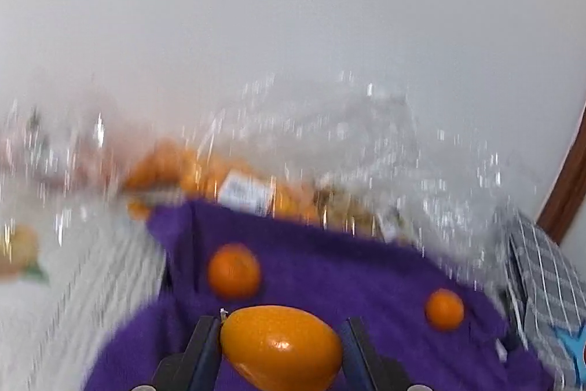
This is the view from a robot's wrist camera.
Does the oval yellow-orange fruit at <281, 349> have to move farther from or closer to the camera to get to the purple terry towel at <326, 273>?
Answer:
Farther
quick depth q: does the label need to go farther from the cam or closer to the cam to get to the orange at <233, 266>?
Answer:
Closer
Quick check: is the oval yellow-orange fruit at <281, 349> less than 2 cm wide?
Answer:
No
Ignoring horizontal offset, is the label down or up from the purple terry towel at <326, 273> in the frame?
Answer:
Up
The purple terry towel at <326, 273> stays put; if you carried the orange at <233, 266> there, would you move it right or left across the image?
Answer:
Right
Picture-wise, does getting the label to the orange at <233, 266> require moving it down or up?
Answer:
Down
